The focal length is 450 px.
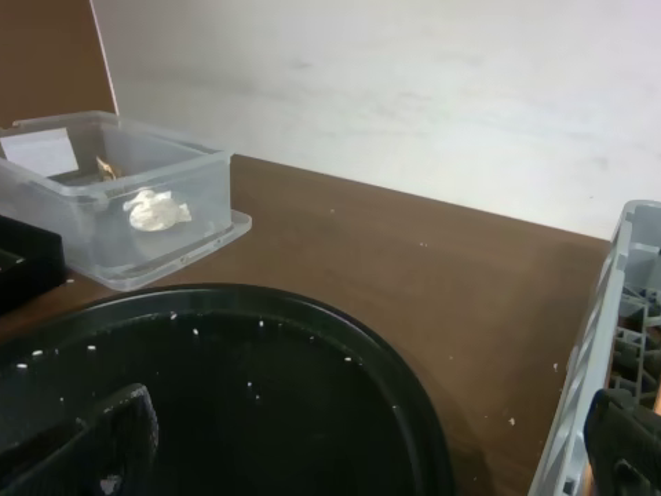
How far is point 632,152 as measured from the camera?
500 millimetres

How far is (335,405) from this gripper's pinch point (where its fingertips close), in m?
0.24

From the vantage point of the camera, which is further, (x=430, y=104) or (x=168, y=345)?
(x=430, y=104)

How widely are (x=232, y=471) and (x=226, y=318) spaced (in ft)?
0.51

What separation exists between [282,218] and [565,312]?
36.4 centimetres

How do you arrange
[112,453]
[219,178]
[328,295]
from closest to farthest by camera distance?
[112,453] → [328,295] → [219,178]

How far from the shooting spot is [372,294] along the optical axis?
452 millimetres

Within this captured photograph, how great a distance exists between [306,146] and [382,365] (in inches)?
20.05

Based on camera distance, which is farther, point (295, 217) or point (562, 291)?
point (295, 217)

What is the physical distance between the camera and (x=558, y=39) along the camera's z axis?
50.0cm

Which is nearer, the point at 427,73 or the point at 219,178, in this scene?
the point at 219,178

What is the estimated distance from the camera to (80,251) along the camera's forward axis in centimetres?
44.9

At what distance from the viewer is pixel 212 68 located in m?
0.81

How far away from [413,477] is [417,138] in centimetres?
49.1

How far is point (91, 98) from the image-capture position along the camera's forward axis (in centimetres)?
97.7

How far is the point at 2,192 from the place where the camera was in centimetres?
53.2

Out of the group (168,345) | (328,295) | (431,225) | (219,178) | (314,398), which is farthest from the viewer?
(431,225)

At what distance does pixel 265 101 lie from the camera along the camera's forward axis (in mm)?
778

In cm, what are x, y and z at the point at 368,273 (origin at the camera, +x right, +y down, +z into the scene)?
(4.2, 2.8, 48.7)

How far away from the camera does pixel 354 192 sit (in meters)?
0.70

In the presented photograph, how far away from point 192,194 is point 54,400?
24.1cm

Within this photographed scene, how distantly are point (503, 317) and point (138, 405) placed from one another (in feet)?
1.25

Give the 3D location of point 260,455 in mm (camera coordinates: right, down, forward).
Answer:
(-43, 131, 286)

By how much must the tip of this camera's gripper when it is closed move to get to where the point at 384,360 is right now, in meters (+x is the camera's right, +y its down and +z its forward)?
(0.035, 0.051, 0.243)

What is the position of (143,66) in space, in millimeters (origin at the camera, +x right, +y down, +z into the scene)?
(-370, -362, 916)

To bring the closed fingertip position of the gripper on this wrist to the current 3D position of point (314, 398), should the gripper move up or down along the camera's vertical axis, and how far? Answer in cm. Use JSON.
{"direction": "down", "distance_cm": 7.4}

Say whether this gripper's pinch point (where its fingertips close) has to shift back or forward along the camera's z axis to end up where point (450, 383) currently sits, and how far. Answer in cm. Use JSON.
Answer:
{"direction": "forward", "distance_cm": 24.7}
